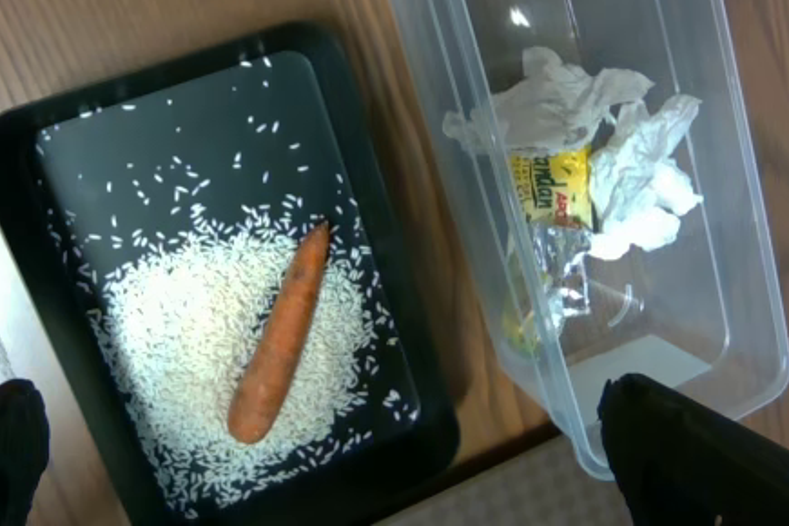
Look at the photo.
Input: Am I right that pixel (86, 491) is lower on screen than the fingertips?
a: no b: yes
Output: b: yes
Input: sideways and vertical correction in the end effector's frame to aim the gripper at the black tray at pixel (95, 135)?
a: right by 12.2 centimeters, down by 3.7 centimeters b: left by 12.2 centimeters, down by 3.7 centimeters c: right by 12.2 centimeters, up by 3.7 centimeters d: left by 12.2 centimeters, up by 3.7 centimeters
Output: b: left by 12.2 centimeters, down by 3.7 centimeters
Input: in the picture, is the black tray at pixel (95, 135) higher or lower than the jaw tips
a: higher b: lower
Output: a: higher
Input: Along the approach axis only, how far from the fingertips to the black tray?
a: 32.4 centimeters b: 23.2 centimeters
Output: b: 23.2 centimeters
